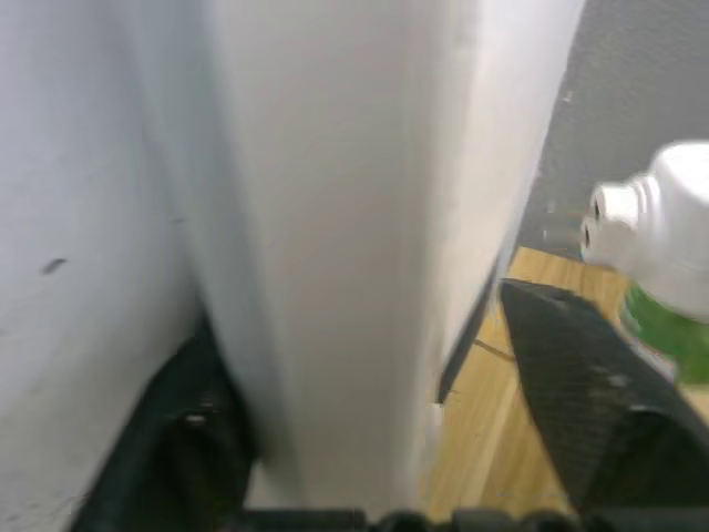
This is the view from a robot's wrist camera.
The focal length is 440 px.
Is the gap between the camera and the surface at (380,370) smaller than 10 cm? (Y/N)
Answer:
Y
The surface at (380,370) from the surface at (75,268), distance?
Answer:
Around 4.7 cm, point to point.
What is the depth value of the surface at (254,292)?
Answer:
5.5 cm or so.
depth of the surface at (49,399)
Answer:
That's 6.7 cm.
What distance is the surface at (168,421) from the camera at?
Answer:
It's 5.8 cm away.
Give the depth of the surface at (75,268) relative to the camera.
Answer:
That's 6.4 cm.
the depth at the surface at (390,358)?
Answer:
The depth is 6.3 cm.
